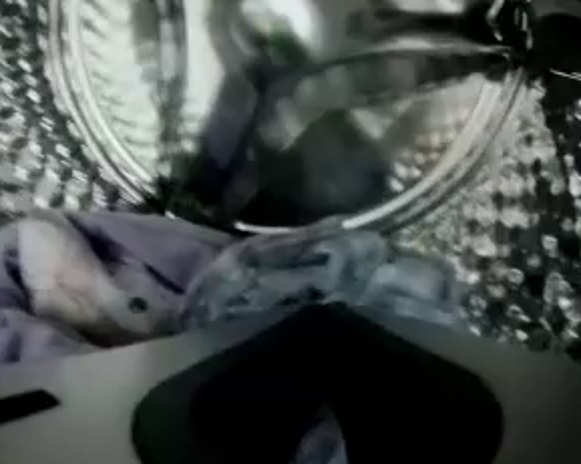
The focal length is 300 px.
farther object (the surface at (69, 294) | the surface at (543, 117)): surface at (543, 117)
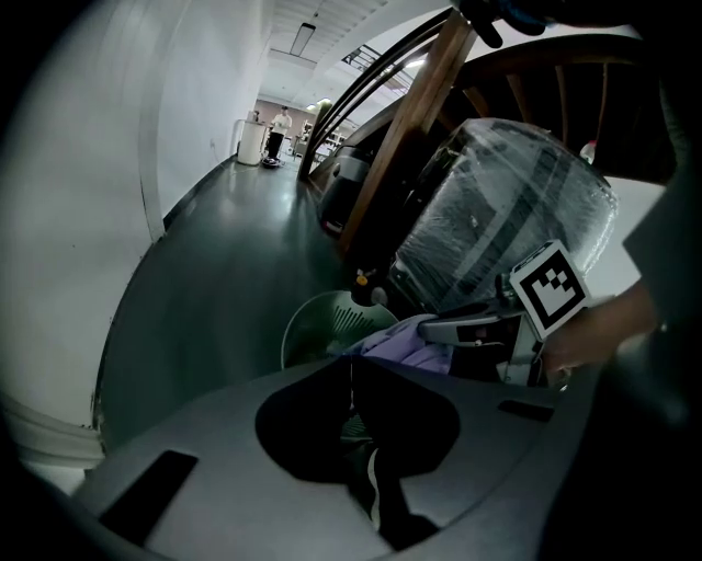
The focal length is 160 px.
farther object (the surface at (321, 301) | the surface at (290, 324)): surface at (321, 301)
